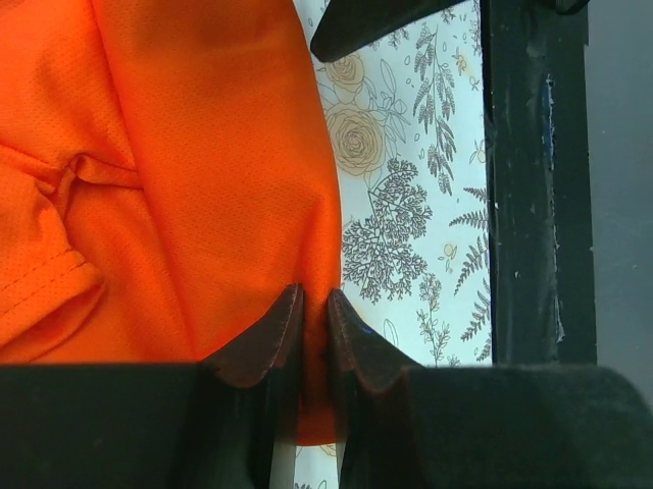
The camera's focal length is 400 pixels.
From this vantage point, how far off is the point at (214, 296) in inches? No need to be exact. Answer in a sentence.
It's roughly 6 in from the lens.
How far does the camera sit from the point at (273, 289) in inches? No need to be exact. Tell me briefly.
Depth: 6 in.
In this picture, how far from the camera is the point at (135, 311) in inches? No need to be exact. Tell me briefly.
Somewhere near 6 in.
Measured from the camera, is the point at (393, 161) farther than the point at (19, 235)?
yes
